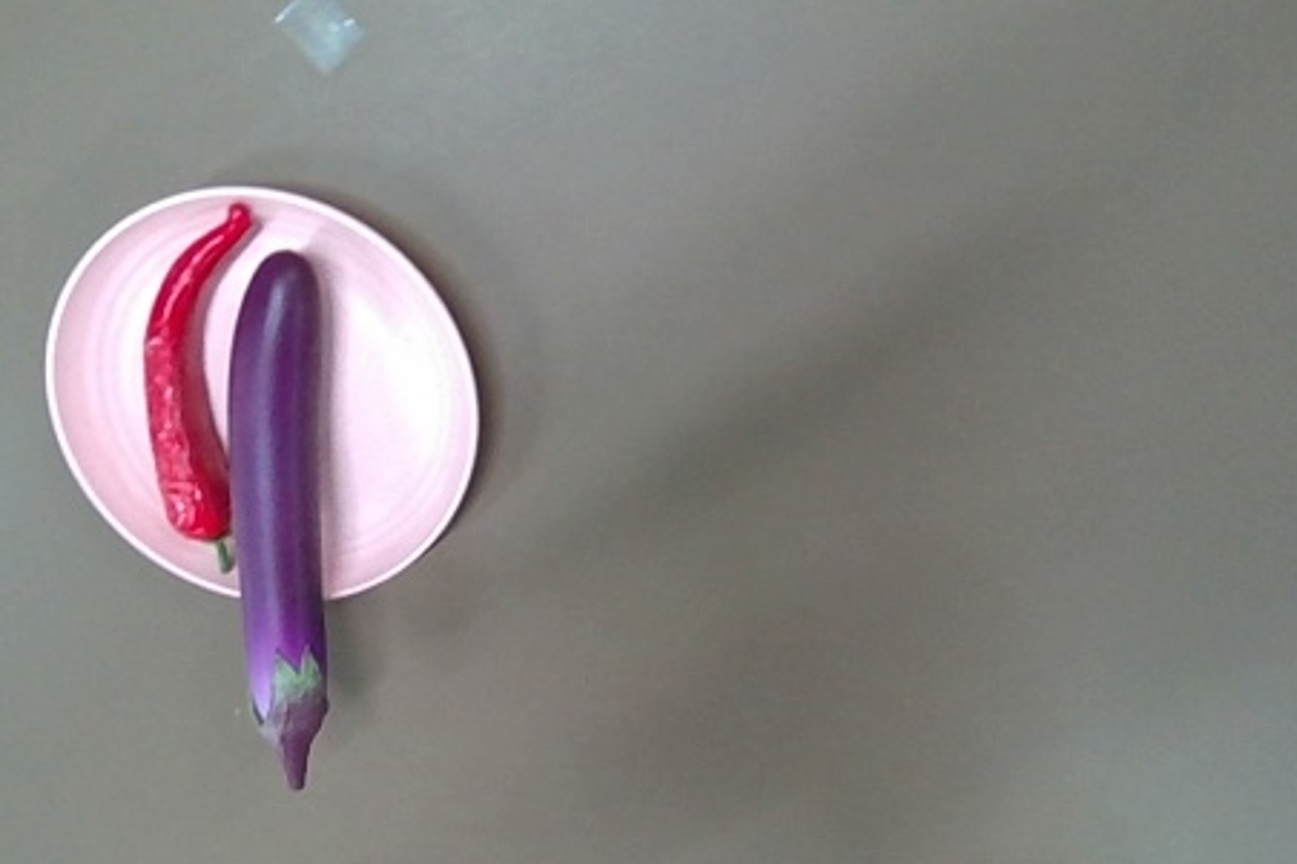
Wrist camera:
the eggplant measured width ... 1.4 inches
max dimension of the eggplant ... 8.9 inches
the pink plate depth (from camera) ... 20.8 inches
